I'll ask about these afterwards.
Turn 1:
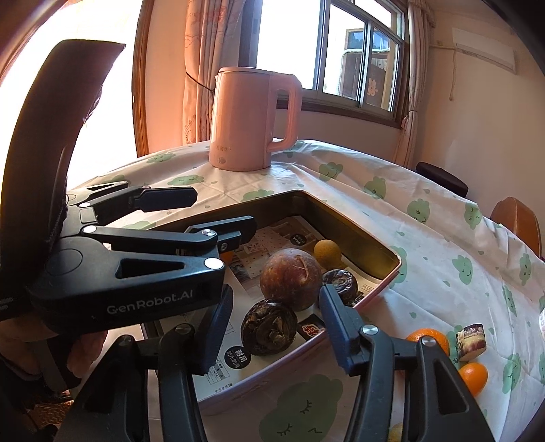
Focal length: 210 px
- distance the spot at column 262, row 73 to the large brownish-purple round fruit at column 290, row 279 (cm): 36.3
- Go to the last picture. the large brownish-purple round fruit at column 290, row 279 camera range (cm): 13.8
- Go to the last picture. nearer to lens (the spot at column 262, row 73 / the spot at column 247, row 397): spot at column 247, row 397
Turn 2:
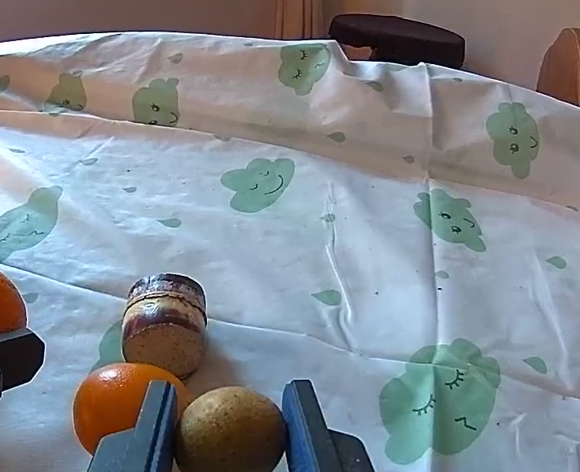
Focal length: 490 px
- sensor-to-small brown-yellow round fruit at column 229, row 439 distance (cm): 9.9
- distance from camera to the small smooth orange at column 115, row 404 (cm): 13.3
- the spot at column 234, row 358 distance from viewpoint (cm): 19.0
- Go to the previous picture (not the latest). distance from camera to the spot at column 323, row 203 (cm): 22.5
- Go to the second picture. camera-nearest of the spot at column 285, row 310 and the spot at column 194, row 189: spot at column 285, row 310
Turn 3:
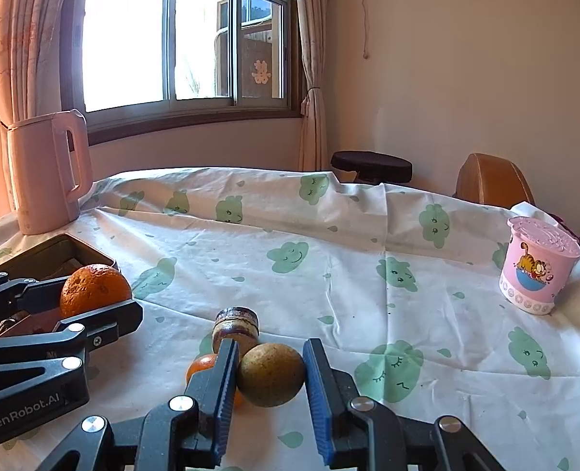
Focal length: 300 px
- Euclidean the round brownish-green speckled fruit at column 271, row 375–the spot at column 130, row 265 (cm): 27.2
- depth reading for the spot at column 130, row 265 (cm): 30.4
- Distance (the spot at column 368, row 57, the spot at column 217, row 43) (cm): 127.1
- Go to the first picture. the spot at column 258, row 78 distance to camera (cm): 30.1
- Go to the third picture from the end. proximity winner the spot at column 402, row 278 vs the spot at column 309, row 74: spot at column 402, row 278
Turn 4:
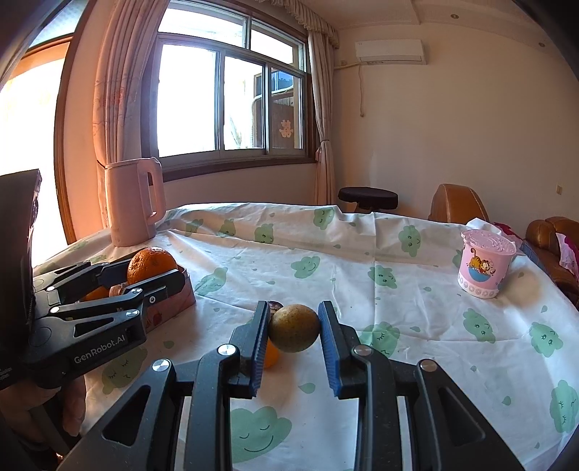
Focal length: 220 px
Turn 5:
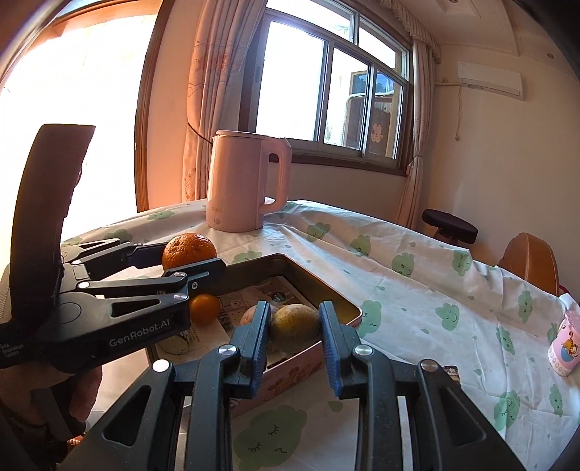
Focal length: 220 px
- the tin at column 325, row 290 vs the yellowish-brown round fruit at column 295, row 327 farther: tin
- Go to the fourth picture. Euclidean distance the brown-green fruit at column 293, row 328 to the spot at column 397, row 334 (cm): 16.2
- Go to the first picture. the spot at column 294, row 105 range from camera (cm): 33.6
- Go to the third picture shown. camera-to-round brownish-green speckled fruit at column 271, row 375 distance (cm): 9.7
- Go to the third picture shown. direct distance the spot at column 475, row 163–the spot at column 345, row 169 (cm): 98.4
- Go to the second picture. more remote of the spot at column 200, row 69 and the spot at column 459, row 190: spot at column 200, row 69
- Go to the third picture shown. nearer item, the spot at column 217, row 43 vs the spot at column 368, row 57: spot at column 217, row 43
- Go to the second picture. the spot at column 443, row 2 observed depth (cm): 213.5
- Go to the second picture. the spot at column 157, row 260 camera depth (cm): 23.4
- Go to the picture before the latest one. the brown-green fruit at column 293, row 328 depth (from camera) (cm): 10.2
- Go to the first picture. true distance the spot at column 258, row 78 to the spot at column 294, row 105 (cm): 8.7
